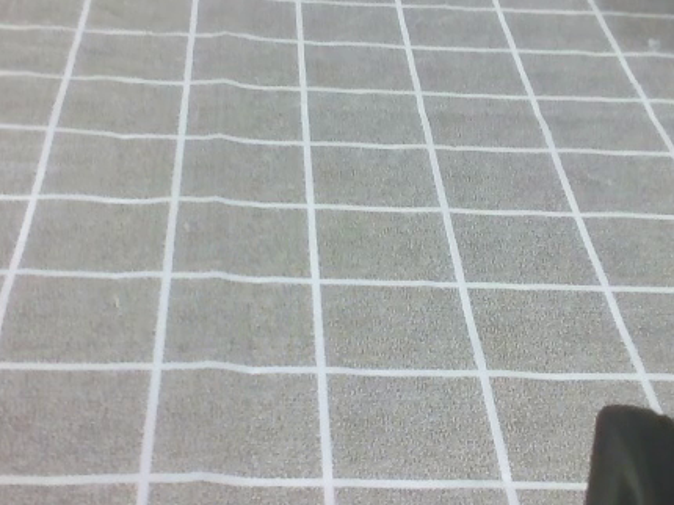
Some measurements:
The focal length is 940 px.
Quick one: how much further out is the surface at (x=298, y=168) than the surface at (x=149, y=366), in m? 0.072
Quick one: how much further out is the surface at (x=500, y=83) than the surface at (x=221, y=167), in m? 0.054
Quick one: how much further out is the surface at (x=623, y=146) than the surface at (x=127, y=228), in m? 0.053
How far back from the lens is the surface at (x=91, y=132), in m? 0.334
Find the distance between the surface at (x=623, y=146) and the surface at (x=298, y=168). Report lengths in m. 0.119
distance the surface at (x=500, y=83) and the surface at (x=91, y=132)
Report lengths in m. 0.159
